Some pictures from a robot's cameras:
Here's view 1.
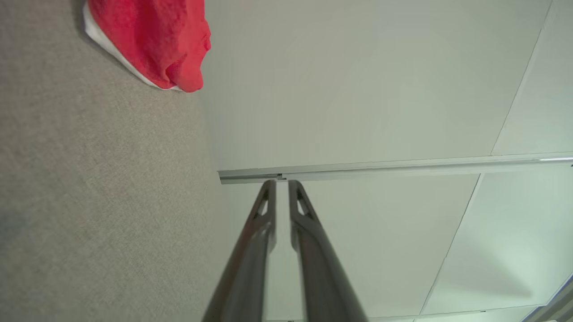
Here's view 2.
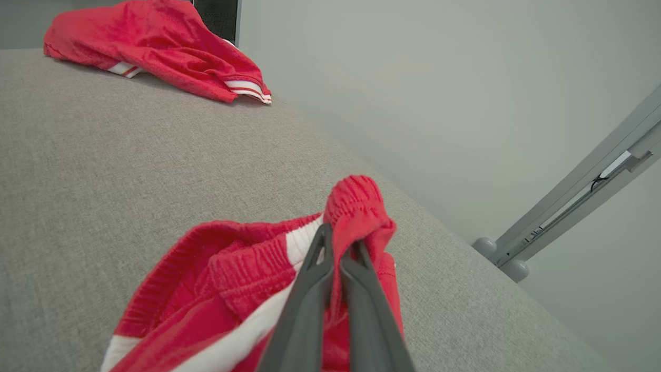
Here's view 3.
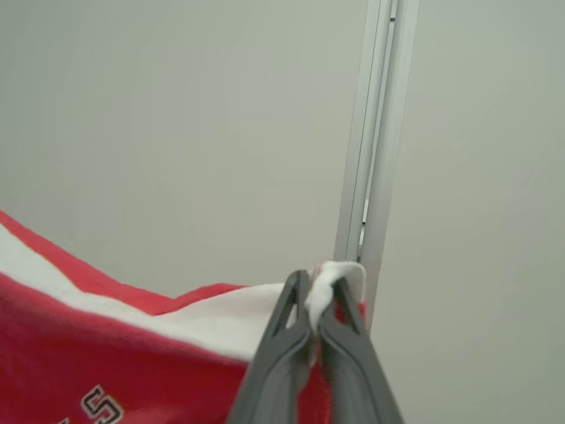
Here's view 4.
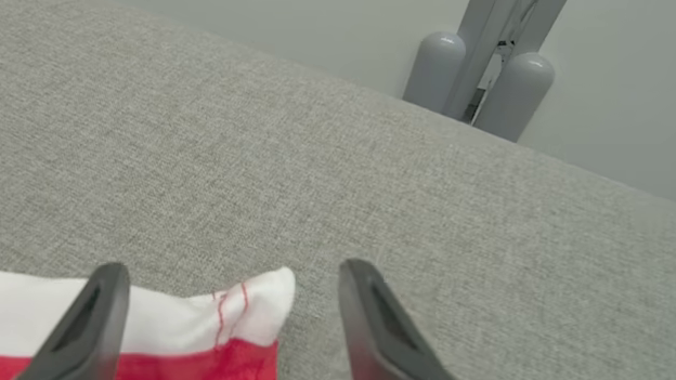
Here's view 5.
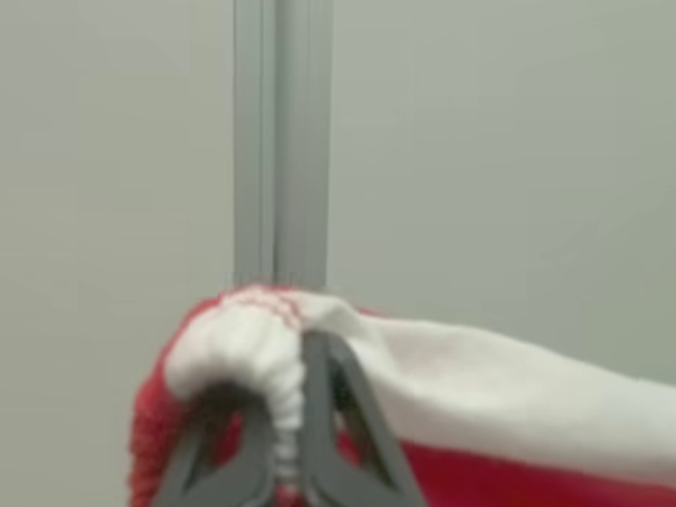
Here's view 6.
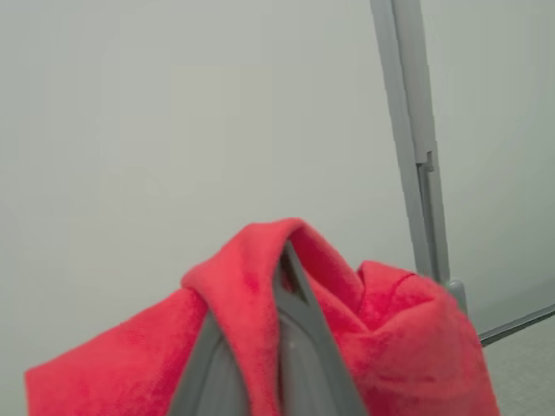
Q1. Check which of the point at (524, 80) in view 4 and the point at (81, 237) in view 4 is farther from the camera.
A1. The point at (524, 80) in view 4 is the farther one.

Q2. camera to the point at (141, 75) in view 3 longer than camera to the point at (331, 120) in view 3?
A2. Yep

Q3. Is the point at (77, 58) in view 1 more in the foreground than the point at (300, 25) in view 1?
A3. Yep

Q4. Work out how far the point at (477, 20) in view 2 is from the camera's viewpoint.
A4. That's 44.9 cm.

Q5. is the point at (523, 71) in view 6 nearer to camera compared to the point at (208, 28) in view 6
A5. Nope

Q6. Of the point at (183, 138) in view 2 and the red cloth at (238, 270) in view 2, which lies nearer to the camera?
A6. The red cloth at (238, 270) in view 2 is nearer the lens.

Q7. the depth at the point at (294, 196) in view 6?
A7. I'd say 58.1 cm.

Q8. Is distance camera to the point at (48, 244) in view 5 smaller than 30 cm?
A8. Nope

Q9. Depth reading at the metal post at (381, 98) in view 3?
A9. Looks like 56.4 cm.

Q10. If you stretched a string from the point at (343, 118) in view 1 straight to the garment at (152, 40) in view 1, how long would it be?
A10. It comes to 61.3 cm.

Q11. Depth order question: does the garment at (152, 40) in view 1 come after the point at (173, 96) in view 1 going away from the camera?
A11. Nope

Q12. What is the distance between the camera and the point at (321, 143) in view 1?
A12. 75.1 cm from the camera.

